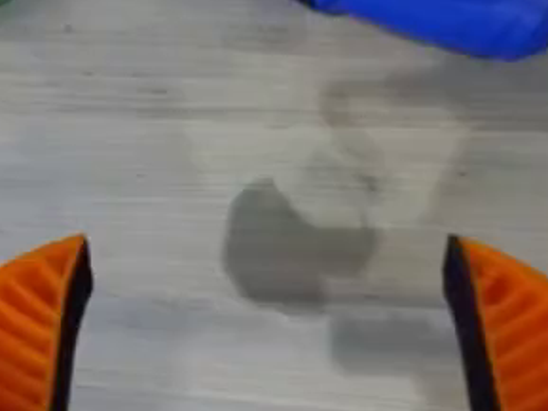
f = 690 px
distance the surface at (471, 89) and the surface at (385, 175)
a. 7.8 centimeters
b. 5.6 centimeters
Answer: b
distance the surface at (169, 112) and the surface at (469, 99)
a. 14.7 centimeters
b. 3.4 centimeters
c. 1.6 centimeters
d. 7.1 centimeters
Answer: a
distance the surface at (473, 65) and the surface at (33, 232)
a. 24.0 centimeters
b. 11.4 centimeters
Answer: a
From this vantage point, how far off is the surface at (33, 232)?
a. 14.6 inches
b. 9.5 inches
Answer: a
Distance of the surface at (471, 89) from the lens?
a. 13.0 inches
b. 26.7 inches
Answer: a
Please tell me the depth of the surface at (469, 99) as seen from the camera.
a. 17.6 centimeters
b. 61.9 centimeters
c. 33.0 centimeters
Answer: c
